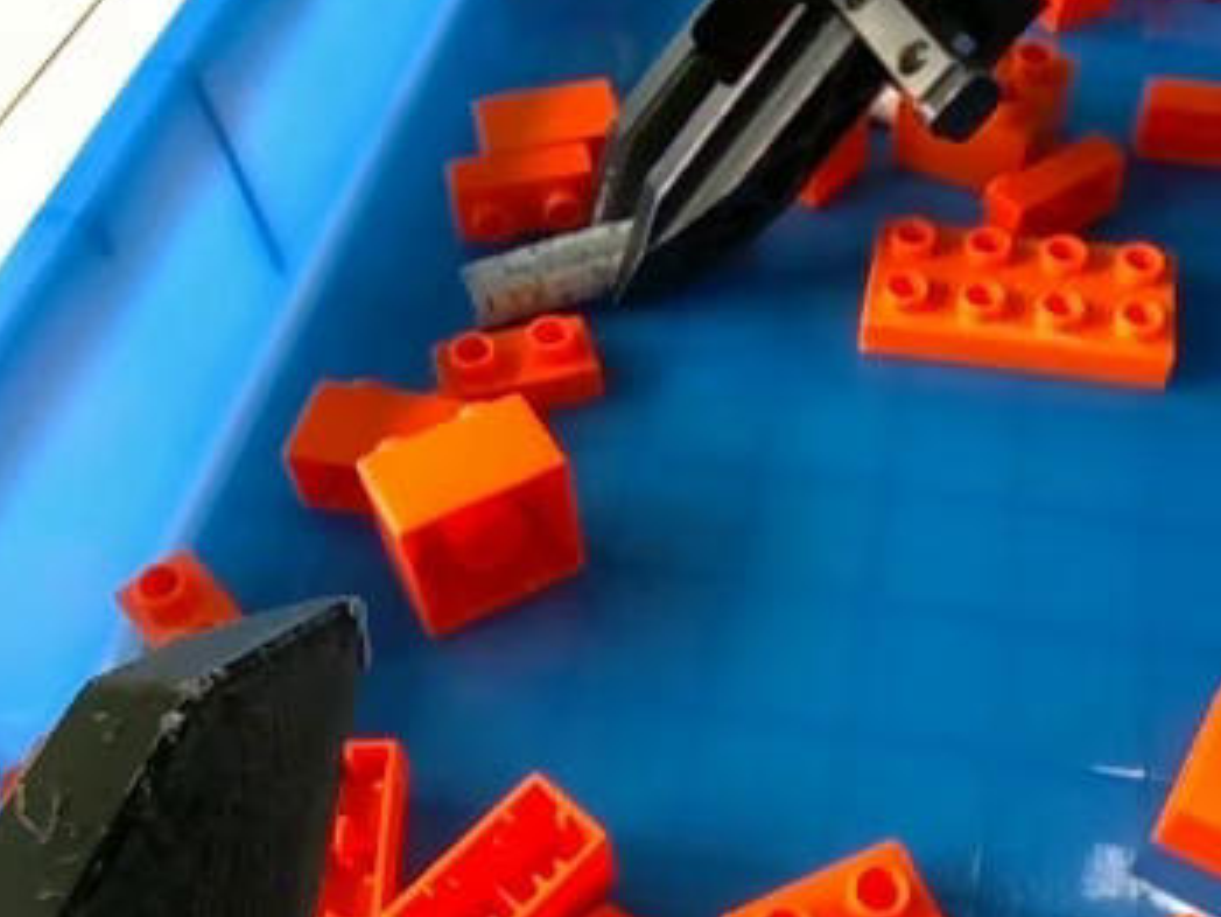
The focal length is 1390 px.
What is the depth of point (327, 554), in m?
0.235
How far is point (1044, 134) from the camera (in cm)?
28.0
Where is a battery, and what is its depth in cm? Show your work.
Pixel: (544, 260)
Edges: (469, 299), (627, 254)
Apparent size = √((627 − 469)² + (299 − 254)²) = 164 px
Real size ≈ 3.1 cm
Distance = focal length × real size / apparent size = 1390 × 3.1 / 164 = 26.3 cm
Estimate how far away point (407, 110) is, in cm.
29.8
